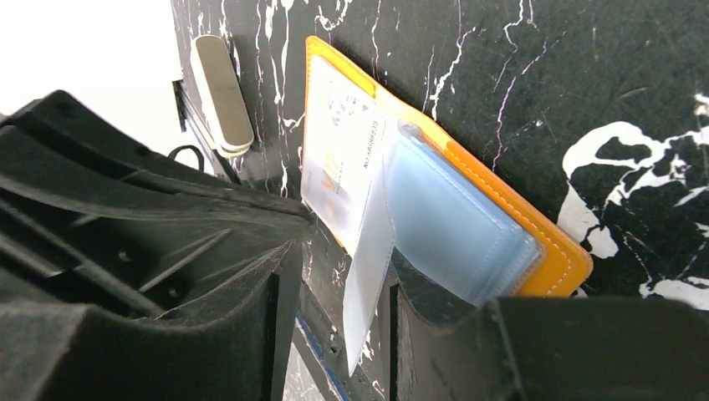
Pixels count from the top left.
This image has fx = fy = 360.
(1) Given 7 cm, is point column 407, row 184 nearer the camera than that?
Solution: No
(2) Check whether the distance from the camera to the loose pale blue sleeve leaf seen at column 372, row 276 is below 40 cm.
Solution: Yes
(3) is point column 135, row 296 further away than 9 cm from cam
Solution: Yes
